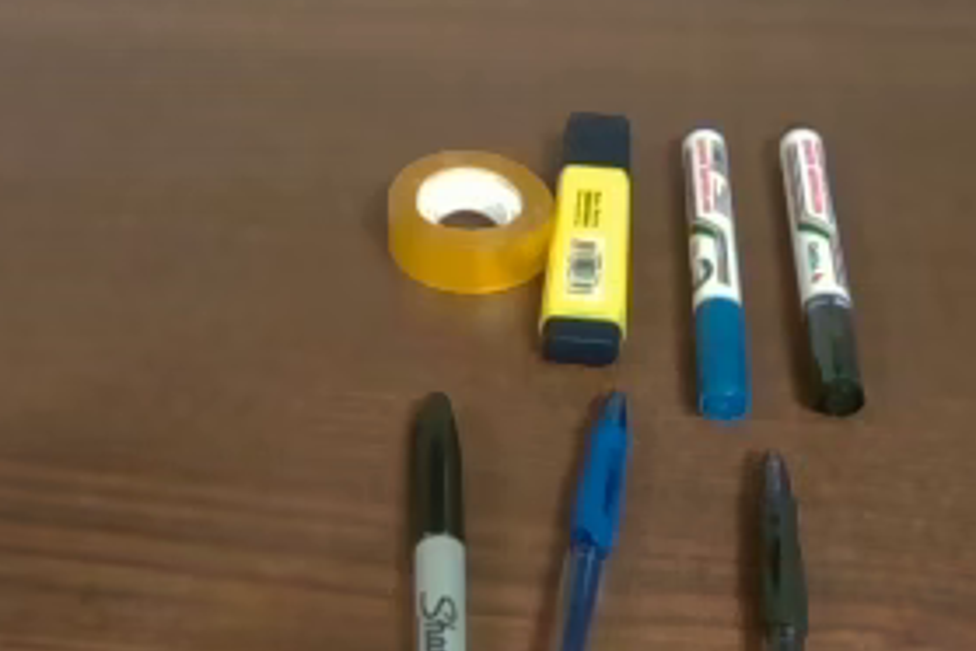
In the image, which direction should the yellow tape roll be nudged to increase its distance from the black pen @ 781,516, right or left? Left.
From the camera's view, is the claim 'the yellow tape roll is not right of the black pen @ 781,516' mistaken? No.
If you scatter-plot the objects' pixel coordinates on matplotlib's default y-up axes without inverting them, which of the blue pen @ 711,232 or the black pen @ 781,516 is plotted higher? The black pen.
